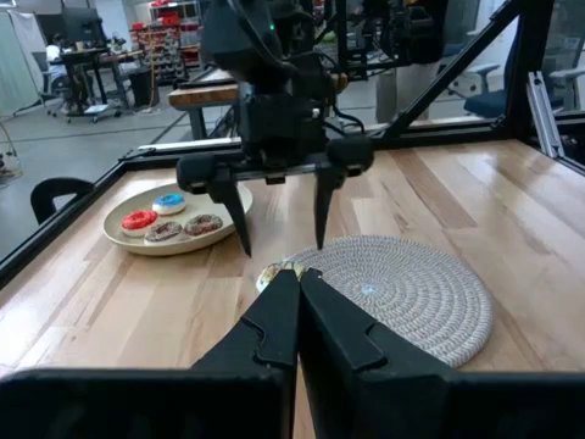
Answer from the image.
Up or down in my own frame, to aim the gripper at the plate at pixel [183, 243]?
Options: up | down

down

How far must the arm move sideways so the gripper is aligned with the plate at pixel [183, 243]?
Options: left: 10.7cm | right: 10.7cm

left: 10.7cm

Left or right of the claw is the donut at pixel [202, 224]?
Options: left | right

left

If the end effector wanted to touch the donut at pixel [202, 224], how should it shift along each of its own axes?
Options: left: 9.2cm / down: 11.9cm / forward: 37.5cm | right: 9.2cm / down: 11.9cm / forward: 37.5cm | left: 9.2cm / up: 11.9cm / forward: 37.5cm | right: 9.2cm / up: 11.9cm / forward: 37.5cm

left: 9.2cm / down: 11.9cm / forward: 37.5cm

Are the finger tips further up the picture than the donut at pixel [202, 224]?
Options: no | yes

no

